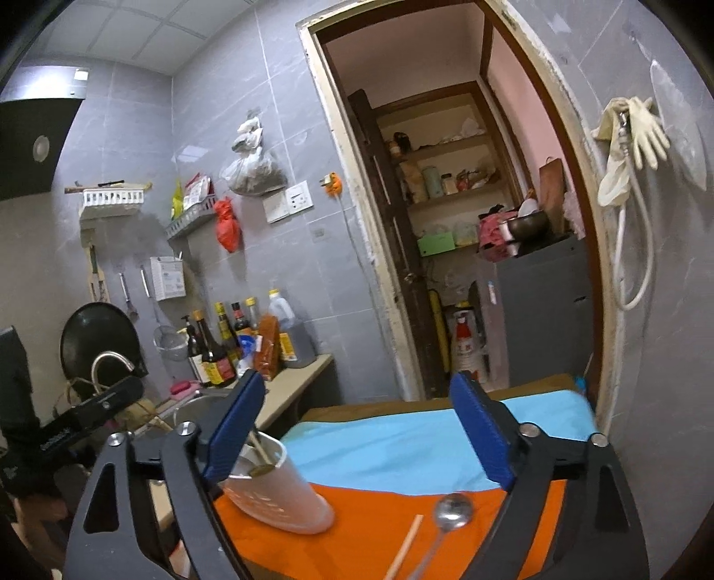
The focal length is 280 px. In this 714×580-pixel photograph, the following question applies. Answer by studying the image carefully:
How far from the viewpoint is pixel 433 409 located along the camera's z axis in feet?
1.311

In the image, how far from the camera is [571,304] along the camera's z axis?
89.5 cm

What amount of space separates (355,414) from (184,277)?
0.872m

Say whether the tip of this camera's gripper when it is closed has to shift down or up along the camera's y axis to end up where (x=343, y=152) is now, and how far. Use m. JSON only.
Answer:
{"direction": "up", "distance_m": 0.463}

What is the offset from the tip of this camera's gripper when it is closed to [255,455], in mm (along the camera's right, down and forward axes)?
(-112, 141, 130)

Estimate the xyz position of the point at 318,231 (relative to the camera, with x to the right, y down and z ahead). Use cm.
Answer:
(-10.6, -19.7, 79.8)

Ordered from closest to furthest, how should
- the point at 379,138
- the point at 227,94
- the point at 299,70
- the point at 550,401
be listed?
the point at 550,401 < the point at 299,70 < the point at 227,94 < the point at 379,138

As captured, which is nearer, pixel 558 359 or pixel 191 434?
pixel 191 434

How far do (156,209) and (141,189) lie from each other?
0.182 metres

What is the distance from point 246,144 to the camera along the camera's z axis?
0.711 m

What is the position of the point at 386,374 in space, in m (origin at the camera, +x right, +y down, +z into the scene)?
(0.100, 0.242, 0.838)

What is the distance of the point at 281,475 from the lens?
8.47 inches

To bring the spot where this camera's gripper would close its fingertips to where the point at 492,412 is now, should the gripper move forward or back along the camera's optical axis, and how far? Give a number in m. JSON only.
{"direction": "back", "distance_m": 0.048}

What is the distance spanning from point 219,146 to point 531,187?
69.46 inches

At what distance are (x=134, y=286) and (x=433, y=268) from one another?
5.909 feet

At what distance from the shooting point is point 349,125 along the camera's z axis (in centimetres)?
72.4

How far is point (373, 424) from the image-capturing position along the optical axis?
0.406 metres

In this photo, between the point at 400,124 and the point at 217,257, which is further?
the point at 400,124

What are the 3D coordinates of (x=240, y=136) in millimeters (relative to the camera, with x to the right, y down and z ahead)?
(-363, -515, 709)

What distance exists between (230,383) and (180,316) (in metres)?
0.338

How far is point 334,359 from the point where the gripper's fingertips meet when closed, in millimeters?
773

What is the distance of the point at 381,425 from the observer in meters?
0.398

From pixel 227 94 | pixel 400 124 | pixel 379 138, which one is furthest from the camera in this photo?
pixel 400 124

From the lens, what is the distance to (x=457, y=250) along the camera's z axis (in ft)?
6.037

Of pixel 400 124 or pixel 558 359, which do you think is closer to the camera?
pixel 558 359

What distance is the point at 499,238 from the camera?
1.434 metres

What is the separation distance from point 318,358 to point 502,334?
0.798m
